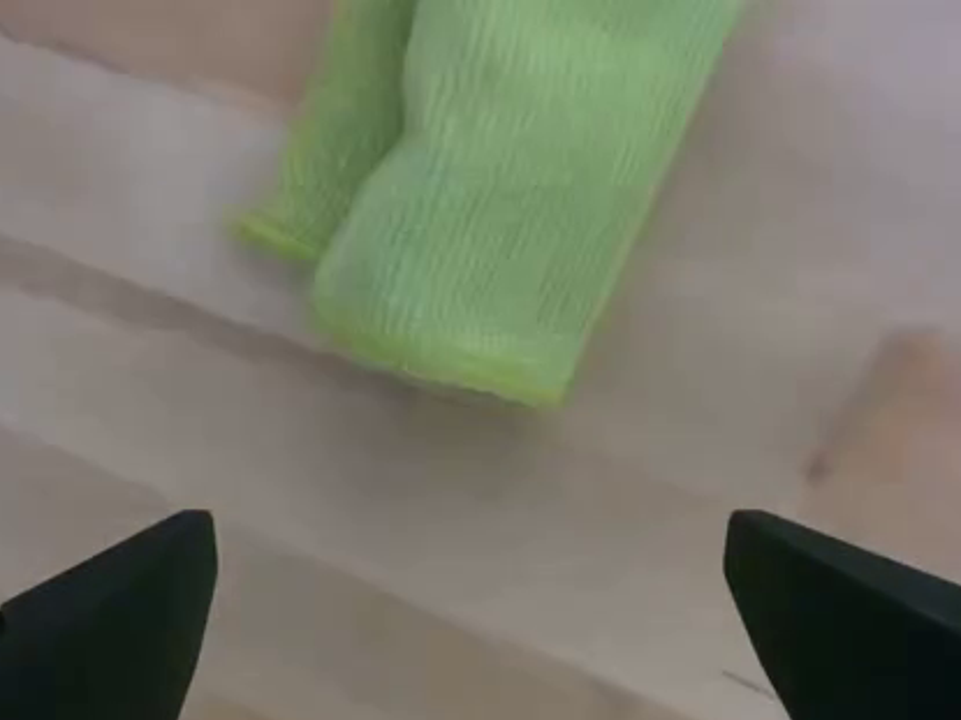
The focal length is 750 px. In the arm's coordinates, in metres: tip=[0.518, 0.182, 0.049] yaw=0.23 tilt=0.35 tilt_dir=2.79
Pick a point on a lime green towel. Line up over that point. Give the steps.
Lime green towel: at (552, 84)
Where the gripper would land: (551, 461)
Gap right in the image ≈ 0.000 m
Gap up in the image ≈ 0.074 m
Image right, in the arm's axes = (cos(yaw), sin(yaw)) = (cos(0.23), sin(0.23)) = (0.974, 0.228)
Image up, in the arm's axes = (-sin(yaw), cos(yaw)) = (-0.228, 0.974)
Move = gap right * image right + gap up * image up = 0.000 * (0.974, 0.228) + 0.074 * (-0.228, 0.974) = (-0.017, 0.072) m
Goal = tip + move = (0.518, 0.182) + (-0.017, 0.072) = (0.501, 0.254) m
Distance to move = sqrt((-0.017)^2 + 0.072^2) = 0.074 m
Lined up to begin with (within 0.02 m)? 0.074 >= 0.02, so no
